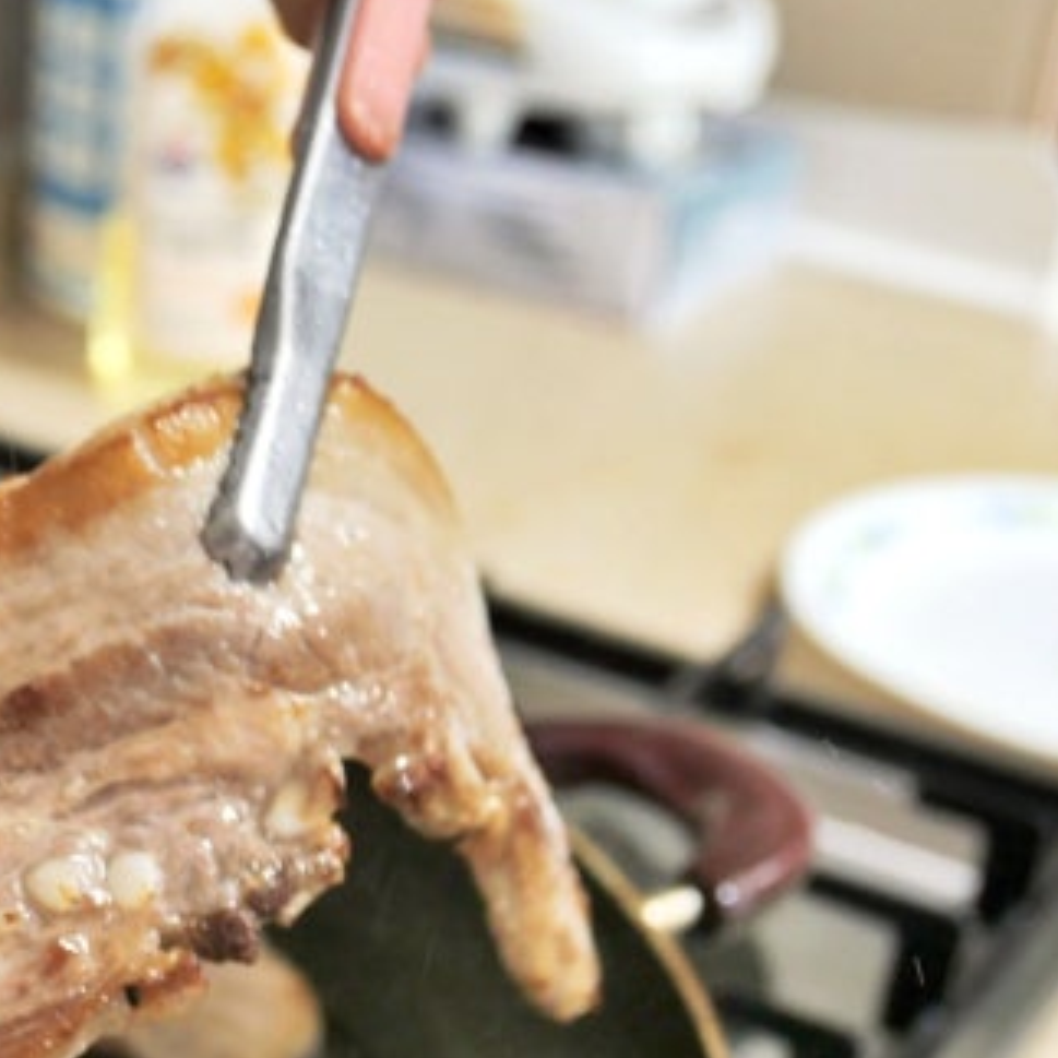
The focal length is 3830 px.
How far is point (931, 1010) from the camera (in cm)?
67.5
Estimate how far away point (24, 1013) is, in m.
0.49
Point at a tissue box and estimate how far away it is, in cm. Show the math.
Pixel: (594, 217)
Opposite edges: (375, 217), (784, 217)
Span in pixels = 784 - 375 = 409 px
Physical span ≈ 10.8 cm
Depth = focal length · physical span / span in pixels = 3830 · 10.8 / 409 = 101.1 cm
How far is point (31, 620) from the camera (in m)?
0.51
